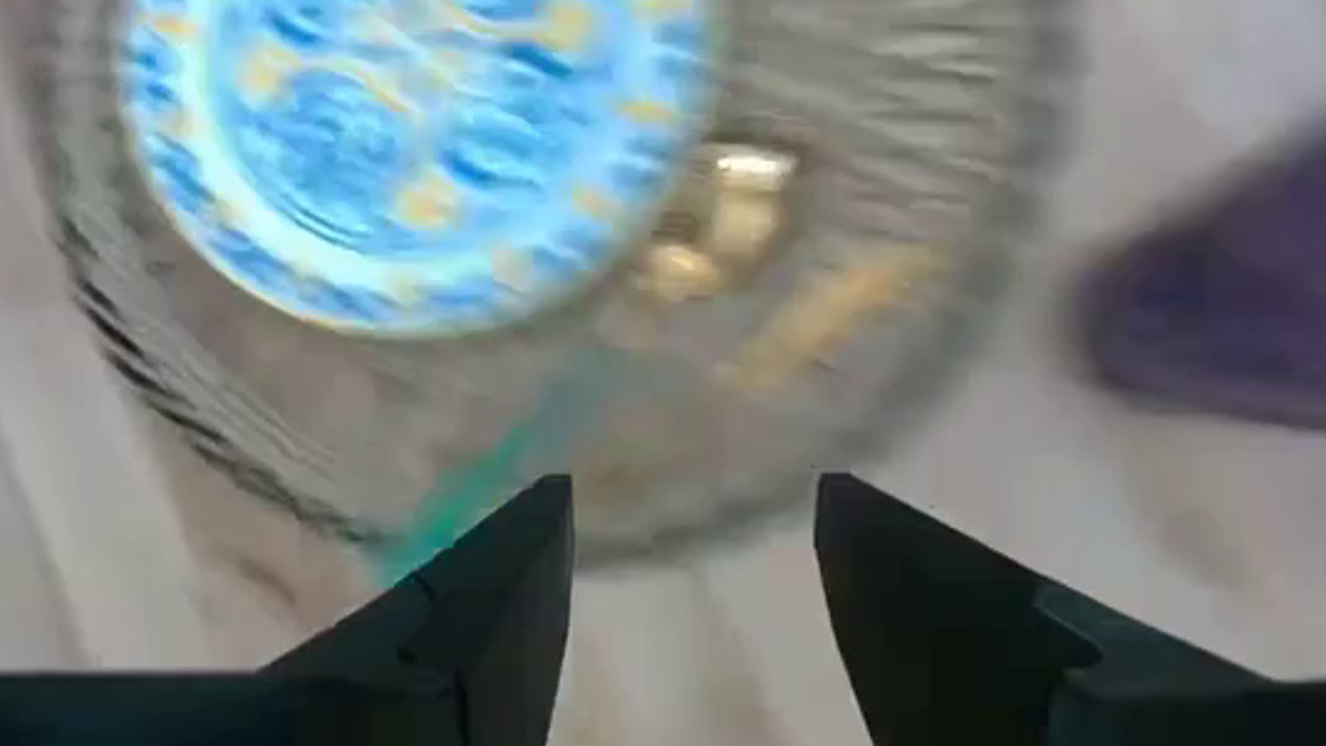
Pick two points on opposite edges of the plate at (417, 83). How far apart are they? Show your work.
Actual size ≈ 19.8 cm
Edge pixels: (127, 125), (697, 125)
Size in the image = 697 - 127 = 570 px
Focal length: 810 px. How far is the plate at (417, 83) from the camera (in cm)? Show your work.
Distance from the camera = focal length × actual size / size in the image = 810 × 19.8 / 570 = 28.1 cm
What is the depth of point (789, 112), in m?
0.278
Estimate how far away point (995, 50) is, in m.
0.272
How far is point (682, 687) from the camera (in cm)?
26.9
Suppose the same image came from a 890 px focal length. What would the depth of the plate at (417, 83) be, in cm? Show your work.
Distance from the camera = focal length × actual size / size in the image = 890 × 19.8 / 570 = 30.9 cm
